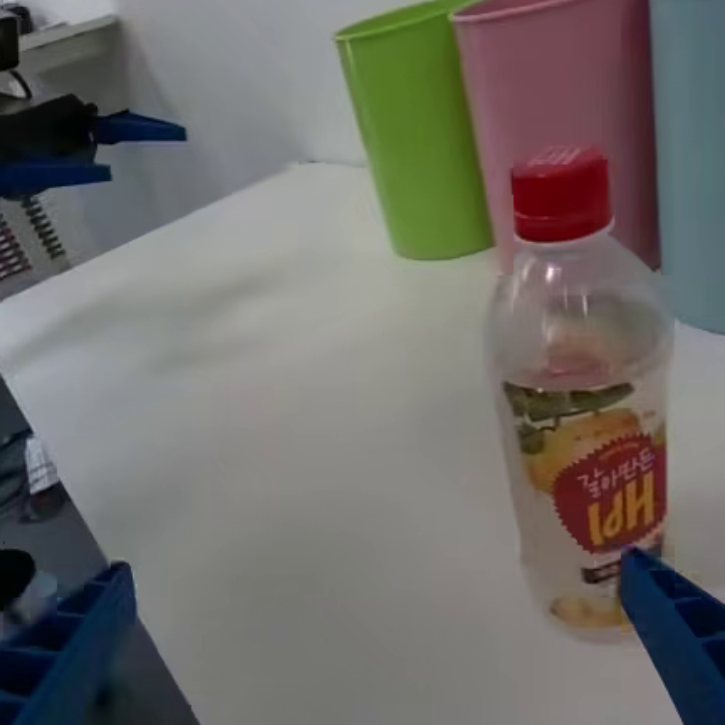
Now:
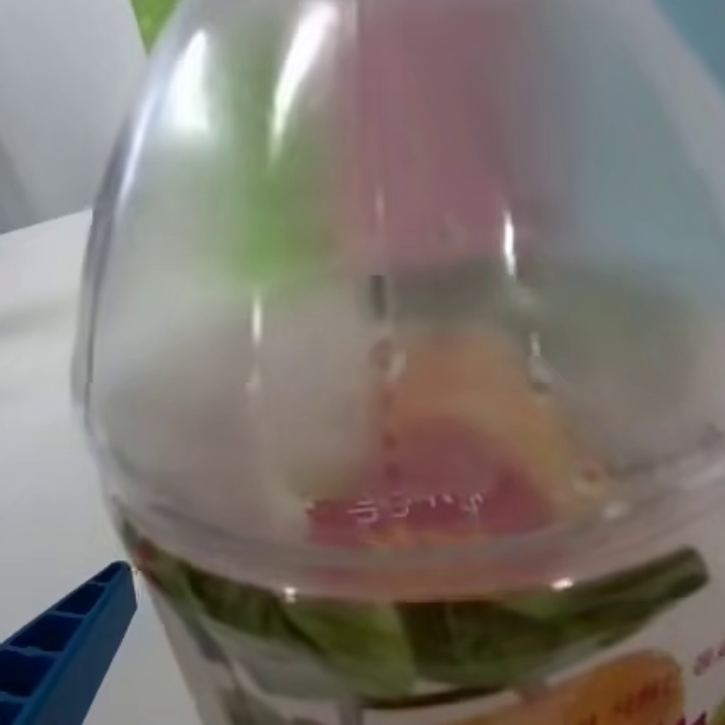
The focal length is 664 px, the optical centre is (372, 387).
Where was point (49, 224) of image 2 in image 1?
[242, 192]
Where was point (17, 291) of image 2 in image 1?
[244, 256]
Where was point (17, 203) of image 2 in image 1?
[198, 168]
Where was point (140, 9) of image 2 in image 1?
[348, 55]
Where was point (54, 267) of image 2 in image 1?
[264, 234]
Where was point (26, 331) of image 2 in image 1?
[265, 289]
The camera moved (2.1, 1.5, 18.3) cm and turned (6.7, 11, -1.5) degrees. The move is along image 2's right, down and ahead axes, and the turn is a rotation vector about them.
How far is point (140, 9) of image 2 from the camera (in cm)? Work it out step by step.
In image 1: (348, 55)
Lens distortion: too large to triangulate
Estimated depth ≈ 42.3 cm
